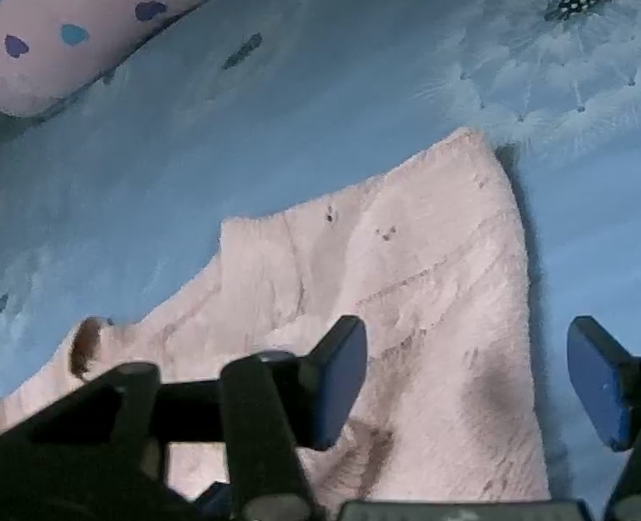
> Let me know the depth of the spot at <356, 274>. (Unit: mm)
272 mm.
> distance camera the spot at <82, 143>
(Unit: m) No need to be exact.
0.77 m.
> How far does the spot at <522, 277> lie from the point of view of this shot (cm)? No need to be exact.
22 cm.
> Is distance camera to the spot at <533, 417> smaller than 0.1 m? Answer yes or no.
No.
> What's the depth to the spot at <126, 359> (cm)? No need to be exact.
37 cm.
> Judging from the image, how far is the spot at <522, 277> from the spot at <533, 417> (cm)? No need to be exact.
6 cm.
